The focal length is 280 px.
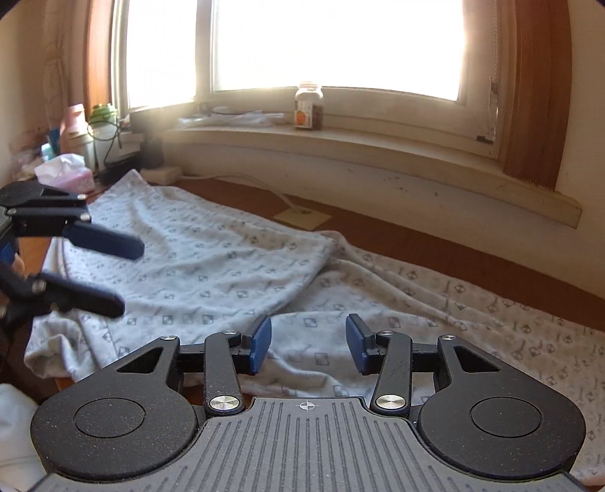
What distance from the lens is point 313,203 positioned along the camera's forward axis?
45.0cm

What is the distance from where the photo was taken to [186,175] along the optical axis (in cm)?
58.2

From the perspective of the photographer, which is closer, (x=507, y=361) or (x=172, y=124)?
(x=507, y=361)

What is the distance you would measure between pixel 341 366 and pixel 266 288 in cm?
10.0

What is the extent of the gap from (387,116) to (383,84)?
6.8 cm

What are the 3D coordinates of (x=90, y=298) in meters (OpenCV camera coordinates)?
(-0.114, 0.022, 0.115)

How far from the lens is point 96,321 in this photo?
18.5 centimetres

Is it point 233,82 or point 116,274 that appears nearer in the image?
point 116,274

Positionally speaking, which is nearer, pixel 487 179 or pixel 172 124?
pixel 487 179

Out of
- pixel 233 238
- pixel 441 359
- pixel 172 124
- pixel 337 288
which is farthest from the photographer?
pixel 172 124

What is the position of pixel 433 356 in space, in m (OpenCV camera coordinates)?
(0.040, 0.033, 0.083)

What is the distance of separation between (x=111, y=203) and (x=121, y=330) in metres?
0.335

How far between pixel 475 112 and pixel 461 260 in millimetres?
228

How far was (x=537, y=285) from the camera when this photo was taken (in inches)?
10.66

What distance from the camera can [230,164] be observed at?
1.693 feet

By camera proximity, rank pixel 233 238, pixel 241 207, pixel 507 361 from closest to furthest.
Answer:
pixel 507 361
pixel 233 238
pixel 241 207

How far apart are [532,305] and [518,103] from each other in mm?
229

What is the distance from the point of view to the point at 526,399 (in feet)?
0.156

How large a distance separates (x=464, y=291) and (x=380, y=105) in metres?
0.331

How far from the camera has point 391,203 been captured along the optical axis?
384 millimetres

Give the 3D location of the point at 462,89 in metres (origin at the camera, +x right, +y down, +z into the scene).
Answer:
(0.235, -0.255, 0.336)

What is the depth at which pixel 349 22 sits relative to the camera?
1.265ft

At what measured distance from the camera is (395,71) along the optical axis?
396 mm
